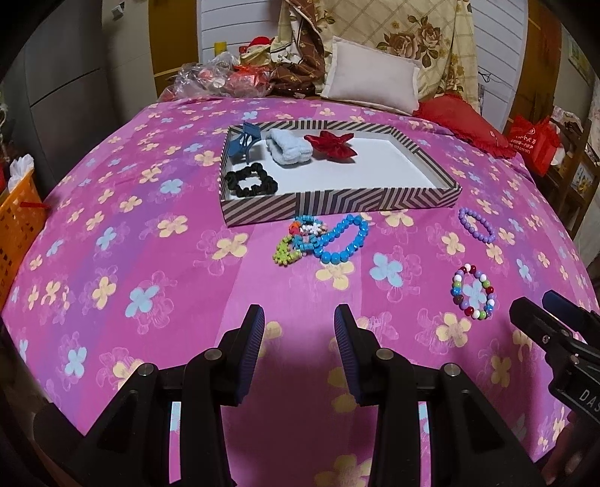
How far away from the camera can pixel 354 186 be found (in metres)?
0.30

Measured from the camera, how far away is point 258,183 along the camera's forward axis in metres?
0.29

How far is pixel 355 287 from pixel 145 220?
0.880 ft

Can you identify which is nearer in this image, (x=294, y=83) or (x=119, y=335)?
(x=119, y=335)

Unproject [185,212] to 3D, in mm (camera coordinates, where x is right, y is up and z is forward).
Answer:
(-144, 48, 261)

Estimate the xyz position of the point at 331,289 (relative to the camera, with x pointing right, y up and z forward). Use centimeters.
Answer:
(2.8, -3.4, 20.3)

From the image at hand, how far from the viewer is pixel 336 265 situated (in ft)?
0.72

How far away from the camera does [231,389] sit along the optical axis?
6.3 centimetres

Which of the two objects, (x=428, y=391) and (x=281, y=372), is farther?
(x=281, y=372)

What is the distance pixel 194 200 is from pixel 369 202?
221 mm

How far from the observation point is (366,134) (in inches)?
16.17

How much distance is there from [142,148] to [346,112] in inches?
20.56

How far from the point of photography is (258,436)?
0.400 feet

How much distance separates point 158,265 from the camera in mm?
210

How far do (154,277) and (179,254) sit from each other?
0.119 ft

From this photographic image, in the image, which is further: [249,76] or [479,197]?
[249,76]

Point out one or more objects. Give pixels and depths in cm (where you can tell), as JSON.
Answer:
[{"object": "orange basket", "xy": [18, 224]}, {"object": "multicolour bracelet", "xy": [473, 297]}, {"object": "black scrunchie", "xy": [250, 182]}, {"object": "purple bracelet", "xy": [477, 224]}, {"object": "pale blue scrunchie", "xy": [288, 149], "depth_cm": 29.8}, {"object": "red bow", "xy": [330, 144], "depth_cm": 33.4}]

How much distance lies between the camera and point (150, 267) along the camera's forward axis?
207 mm
